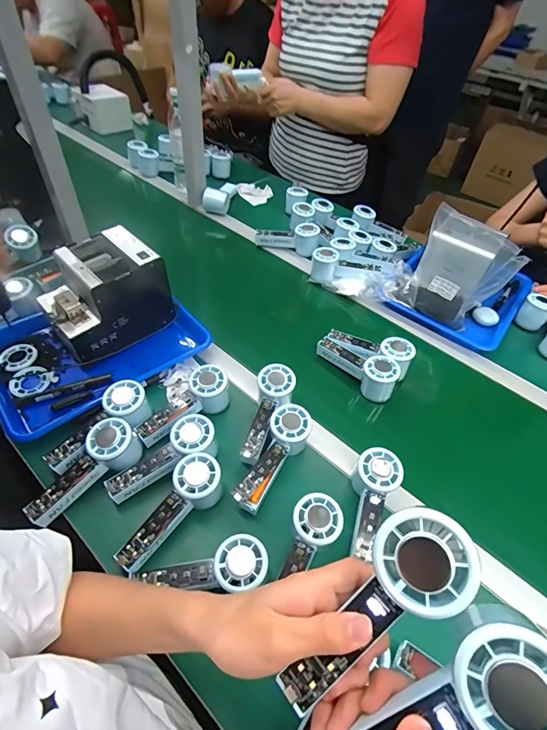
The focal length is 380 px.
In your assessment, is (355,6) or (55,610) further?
(355,6)

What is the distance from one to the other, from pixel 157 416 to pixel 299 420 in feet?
0.66

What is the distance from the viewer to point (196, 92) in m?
0.88

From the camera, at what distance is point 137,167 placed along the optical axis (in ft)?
4.03

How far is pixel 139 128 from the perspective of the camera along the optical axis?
4.991 feet

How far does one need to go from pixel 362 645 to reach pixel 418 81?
1854 millimetres

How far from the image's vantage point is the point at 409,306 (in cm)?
77.0

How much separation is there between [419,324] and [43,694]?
76.7 centimetres

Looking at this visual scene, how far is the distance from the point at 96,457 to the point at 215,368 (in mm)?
202

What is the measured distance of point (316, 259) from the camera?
2.706 feet

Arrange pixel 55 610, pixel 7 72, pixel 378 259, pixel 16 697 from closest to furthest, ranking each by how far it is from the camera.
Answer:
pixel 16 697 → pixel 55 610 → pixel 7 72 → pixel 378 259

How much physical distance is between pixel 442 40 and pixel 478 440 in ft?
4.70

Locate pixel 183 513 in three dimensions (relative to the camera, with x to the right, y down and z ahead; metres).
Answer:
(-0.110, 0.182, 0.465)

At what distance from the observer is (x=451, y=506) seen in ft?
3.25

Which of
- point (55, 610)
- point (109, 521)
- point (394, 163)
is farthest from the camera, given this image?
point (394, 163)

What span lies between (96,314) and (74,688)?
50.4 cm

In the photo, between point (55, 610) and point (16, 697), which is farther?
point (55, 610)

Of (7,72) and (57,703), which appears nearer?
(57,703)

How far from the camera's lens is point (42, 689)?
233 mm

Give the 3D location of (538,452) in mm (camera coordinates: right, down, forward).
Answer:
(633, 209, 904)

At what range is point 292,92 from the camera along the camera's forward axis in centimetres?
101.3

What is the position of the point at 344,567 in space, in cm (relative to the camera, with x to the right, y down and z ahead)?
(4.9, 14.1, 26.3)

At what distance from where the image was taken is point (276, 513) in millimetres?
517
